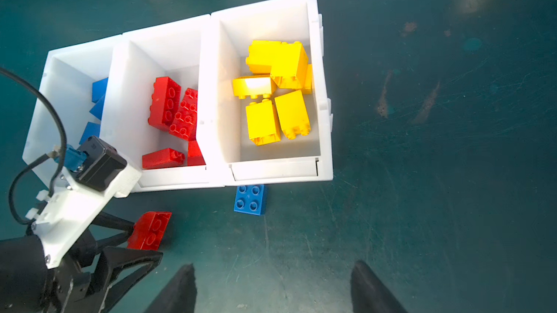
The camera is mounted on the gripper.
**Suppose the red lego at (166, 94) stays put and the yellow lego at (294, 119) is blown away from it. Would the yellow lego at (294, 119) drift to the right in the photo? Return JSON.**
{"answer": "yes"}

**Would a gripper moving from the red lego at (166, 94) to the yellow lego at (294, 119) need to go leftward in the frame? Return JSON.**
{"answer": "no"}

